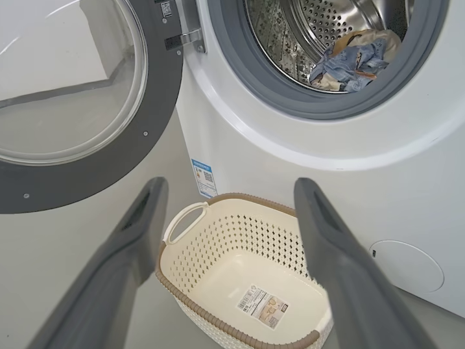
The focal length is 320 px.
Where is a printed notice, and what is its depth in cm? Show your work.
Position in the image: (262, 305)
Opposite edges: (244, 294), (281, 317)
Size in pixels = sqrt((281 - 244)^2 + (317 - 294)^2) = 44 px
True size: about 6.8 cm
Depth = focal length * true size / size in pixels = 320 * 6.8 / 44 = 49.5 cm
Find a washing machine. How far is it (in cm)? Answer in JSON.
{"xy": [23, 24], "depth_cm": 36.8}
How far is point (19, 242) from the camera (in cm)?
75.7
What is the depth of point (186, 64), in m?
0.557
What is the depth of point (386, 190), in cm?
42.0
